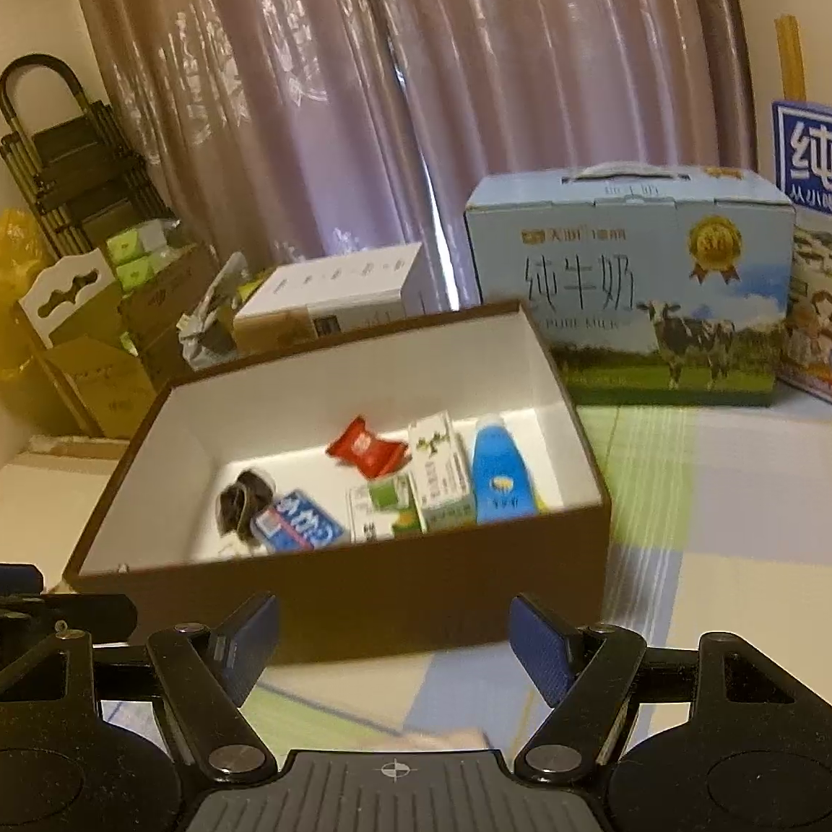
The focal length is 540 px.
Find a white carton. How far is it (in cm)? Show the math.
Location: (441, 484)
Edges: (411, 477), (467, 465)
Apparent size = √((467 - 411)² + (477 - 465)²) = 57 px
Actual size ≈ 4.6 cm
Distance from the camera = focal length · actual size / apparent size = 540 · 4.6 / 57 = 43.6 cm
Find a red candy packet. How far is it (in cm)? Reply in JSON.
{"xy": [378, 458], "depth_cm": 48.5}
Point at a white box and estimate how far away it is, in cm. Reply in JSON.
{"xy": [365, 288], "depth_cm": 49.3}
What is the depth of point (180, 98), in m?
1.332
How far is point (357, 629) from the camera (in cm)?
33.0
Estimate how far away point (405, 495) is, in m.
0.422
